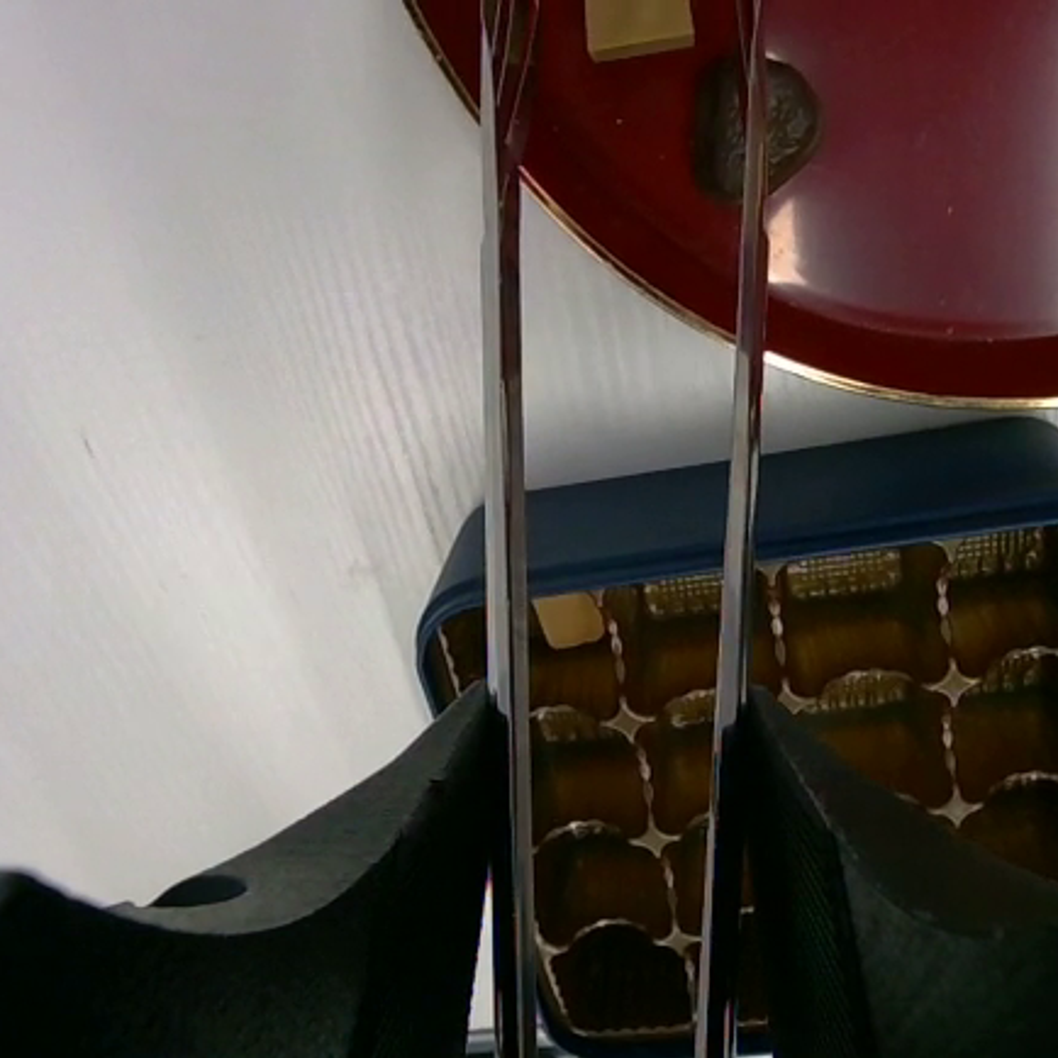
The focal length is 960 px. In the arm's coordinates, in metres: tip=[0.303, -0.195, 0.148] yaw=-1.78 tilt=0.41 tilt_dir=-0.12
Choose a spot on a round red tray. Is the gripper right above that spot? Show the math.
Round red tray: pixel (1056, 201)
Going straight down, the gripper lands at: (639, 437)
Error right in the picture ~ 0.101 m
Error up in the picture ~ 0.063 m
Picture right, in the arm's axes = (cos(yaw), sin(yaw)) = (cos(-1.78), sin(-1.78)) = (-0.208, -0.978)
Picture up, in the arm's axes = (-sin(yaw), cos(yaw)) = (0.978, -0.208)
Move = error right * picture right + error up * picture up = 0.101 * (-0.208, -0.978) + 0.063 * (0.978, -0.208) = (0.041, -0.112) m
Goal = tip + move = (0.303, -0.195) + (0.041, -0.112) = (0.344, -0.307) m
Length of the move = sqrt(0.041**2 + (-0.112)**2) = 0.119 m
Lined up (within 0.02 m)? 0.119 >= 0.02, so no
